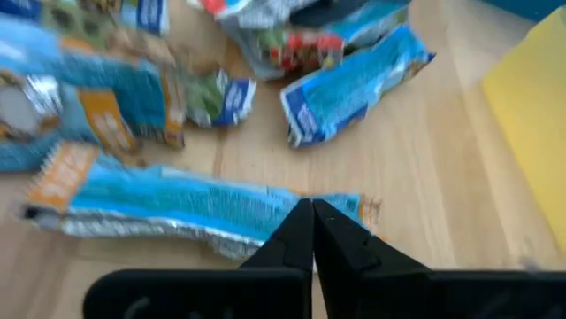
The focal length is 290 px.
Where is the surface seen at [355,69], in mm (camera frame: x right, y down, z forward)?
(41, -53, 164)

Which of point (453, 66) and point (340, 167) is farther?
point (453, 66)

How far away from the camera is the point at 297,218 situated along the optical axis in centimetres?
8.6

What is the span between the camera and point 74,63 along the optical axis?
9.8 cm

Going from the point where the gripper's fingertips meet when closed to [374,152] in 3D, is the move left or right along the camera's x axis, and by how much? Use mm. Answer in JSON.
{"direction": "right", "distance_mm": 44}

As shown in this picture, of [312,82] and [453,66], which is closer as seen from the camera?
[312,82]

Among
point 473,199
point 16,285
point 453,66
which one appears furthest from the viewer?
point 453,66

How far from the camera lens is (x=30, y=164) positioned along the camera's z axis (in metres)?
0.105

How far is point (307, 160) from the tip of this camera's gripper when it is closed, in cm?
4.9

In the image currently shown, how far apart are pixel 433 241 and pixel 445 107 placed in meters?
0.111

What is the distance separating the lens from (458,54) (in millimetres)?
261

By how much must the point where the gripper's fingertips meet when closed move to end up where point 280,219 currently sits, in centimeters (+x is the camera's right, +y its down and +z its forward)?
(-1.2, 0.5, 0.8)

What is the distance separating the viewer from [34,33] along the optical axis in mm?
100

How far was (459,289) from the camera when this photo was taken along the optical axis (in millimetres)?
35

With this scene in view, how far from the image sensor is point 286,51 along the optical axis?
0.494ft

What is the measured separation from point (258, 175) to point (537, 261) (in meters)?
0.191

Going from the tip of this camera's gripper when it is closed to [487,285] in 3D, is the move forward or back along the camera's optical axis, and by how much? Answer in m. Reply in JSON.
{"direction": "back", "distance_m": 0.074}

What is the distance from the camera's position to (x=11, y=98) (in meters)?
0.091

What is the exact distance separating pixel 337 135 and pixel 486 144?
0.133m

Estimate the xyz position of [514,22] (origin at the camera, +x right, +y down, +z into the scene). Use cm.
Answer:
(27.4, -16.5, 33.8)

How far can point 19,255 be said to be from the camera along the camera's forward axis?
3.83 inches

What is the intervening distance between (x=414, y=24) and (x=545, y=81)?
110 mm

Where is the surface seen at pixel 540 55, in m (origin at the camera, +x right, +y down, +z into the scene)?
(0.184, -0.076, 0.203)

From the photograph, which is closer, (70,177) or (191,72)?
(70,177)

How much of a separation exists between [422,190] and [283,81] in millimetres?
108

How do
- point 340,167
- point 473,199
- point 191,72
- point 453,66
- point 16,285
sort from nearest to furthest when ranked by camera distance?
point 16,285 → point 191,72 → point 340,167 → point 473,199 → point 453,66
